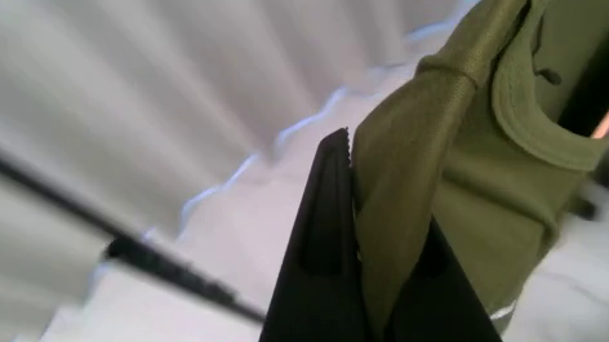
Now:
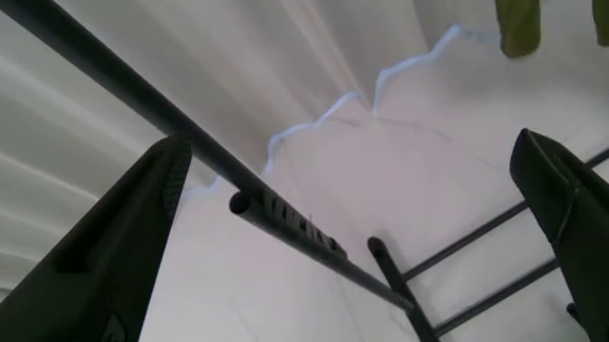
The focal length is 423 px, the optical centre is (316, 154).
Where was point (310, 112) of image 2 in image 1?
[218, 176]
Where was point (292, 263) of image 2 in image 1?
[209, 322]
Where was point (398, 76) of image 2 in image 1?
[295, 135]
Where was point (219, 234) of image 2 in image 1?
[137, 304]
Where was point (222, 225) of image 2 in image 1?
[139, 295]
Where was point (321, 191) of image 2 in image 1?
[233, 248]
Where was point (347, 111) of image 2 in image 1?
[253, 171]
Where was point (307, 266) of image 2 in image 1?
[224, 322]
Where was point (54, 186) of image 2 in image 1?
out of view
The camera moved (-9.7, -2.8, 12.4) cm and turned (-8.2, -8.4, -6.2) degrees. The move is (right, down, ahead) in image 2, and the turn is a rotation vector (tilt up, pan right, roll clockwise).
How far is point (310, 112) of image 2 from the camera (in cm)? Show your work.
In image 1: (218, 176)
Lens distortion: small
Corrected for the turn = (218, 176) rotated by (8.2, 8.4, 6.2) degrees = (283, 108)
Shift in x = 283 − 310 = -27 px
Pixels from centre = 283 − 316 = -33 px
Depth = (focal length × move right − pixels from centre × move ahead) / shift = (423 × (-9.7) − (-33) × 12.4) / (-27) = (-4103.1 − (-409.2)) / (-27) = -3693.9 / (-27) = 136.8 cm
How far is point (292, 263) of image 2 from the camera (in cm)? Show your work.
In image 1: (209, 322)
Lens distortion: small
Corrected for the turn = (209, 322) rotated by (8.2, 8.4, 6.2) degrees = (263, 243)
Shift in x = 263 − 292 = -29 px
Pixels from centre = 263 − 316 = -53 px
Depth = (focal length × move right − pixels from centre × move ahead) / shift = (423 × (-9.7) − (-53) × 12.4) / (-29) = (-4103.1 − (-657.2)) / (-29) = -3445.9 / (-29) = 118.8 cm
